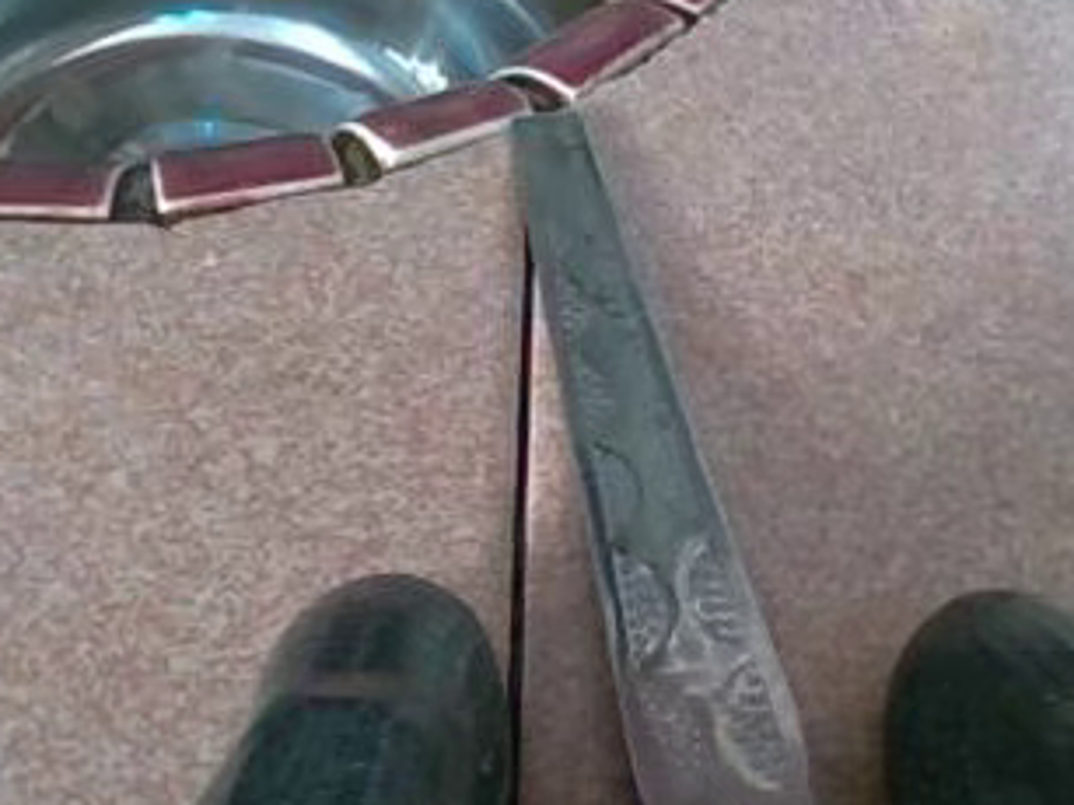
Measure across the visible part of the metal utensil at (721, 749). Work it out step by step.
True span ≈ 1.3 cm
Edges: (633, 769), (801, 732)
Span in the image = √((801 - 633)² + (769 - 732)²) = 172 px
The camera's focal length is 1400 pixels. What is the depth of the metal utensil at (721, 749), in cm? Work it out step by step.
Depth = focal length · true span / span in the image = 1400 · 1.3 / 172 = 10.6 cm
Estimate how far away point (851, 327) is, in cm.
12.6
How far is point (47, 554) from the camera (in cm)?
10.8
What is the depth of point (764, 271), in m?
0.129
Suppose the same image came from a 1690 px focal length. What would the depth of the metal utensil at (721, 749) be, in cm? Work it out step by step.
Depth = focal length · true span / span in the image = 1690 · 1.3 / 172 = 12.8 cm
